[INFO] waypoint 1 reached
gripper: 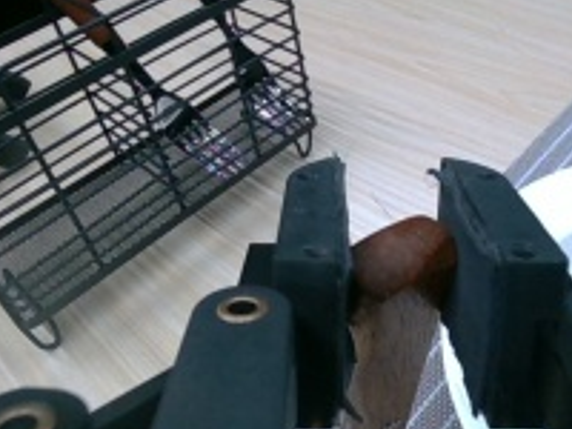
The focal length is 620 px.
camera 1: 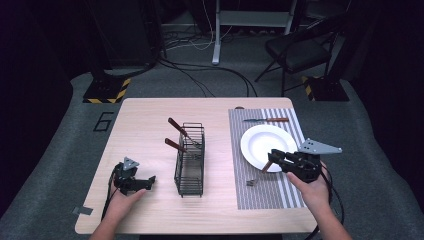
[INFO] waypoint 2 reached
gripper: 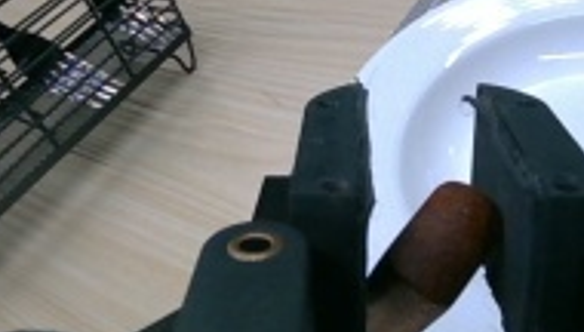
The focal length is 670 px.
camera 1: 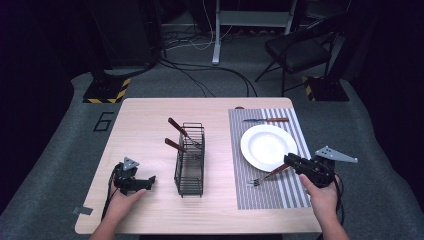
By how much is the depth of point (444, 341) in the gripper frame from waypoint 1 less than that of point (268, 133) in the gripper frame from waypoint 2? 84mm
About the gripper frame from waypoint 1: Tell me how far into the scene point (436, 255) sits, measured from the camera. About 93mm
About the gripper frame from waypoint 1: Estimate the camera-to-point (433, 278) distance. About 93mm
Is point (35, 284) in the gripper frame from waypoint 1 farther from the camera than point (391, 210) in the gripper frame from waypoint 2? Yes
